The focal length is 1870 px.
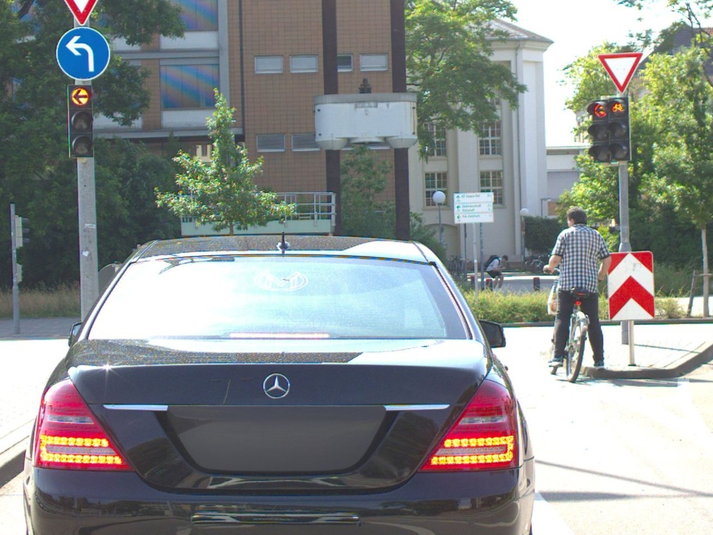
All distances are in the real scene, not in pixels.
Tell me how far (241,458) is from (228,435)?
0.11 metres

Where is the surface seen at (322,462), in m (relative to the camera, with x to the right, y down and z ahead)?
(-0.11, 0.62, 6.02)

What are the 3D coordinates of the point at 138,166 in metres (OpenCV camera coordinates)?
(-7.79, -3.60, 66.69)

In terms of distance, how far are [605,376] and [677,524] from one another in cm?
1046

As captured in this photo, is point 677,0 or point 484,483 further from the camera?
point 677,0

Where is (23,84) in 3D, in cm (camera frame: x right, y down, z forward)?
(-1261, -689, 7055)

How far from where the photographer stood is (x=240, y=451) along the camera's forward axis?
610cm

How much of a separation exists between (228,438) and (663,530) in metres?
4.46

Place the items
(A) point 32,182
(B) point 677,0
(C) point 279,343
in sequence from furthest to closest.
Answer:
(B) point 677,0 > (A) point 32,182 > (C) point 279,343

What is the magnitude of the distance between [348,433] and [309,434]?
0.44 feet

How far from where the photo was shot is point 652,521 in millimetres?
10277

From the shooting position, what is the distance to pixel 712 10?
79043 mm

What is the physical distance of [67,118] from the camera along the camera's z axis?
59.4m

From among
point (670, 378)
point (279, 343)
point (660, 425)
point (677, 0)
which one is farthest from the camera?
point (677, 0)

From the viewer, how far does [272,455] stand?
5829 mm

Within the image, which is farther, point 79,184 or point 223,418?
point 79,184

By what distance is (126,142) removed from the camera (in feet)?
233

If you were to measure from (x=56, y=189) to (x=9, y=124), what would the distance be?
2.54 metres

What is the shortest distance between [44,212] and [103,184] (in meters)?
2.11

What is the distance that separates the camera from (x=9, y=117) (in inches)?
2357

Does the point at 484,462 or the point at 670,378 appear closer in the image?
the point at 484,462

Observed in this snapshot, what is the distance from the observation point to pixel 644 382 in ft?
65.1

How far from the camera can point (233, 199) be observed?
162ft
